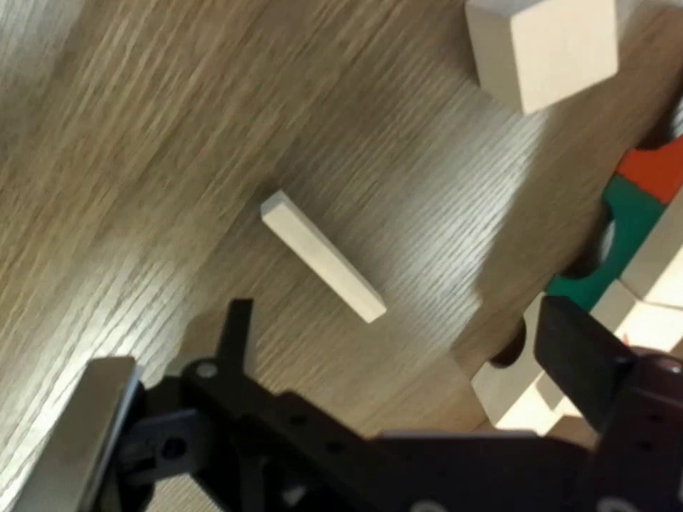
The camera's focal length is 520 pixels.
Depth check: which is nearer the camera, the spot at <28, 104> or the thin tan stick at <324, 256>?
Answer: spot at <28, 104>
How far away does the spot at <518, 233> sit from the point where this was shot, in inches? Number only.
Answer: 8.8
What's the z-distance of the spot at <152, 49> from the camera, in inches? Number only.
Answer: 6.1
In this picture, how far from the camera is the spot at <161, 326>, in inches? Number only.
Answer: 8.5
I'd like the distance from the camera to the spot at <218, 248>. Report lengths in inches. Number only.
Answer: 7.9
what is distance of the spot at <629, 37> to the camera
Report lengths in inches. Number only.
Answer: 7.2
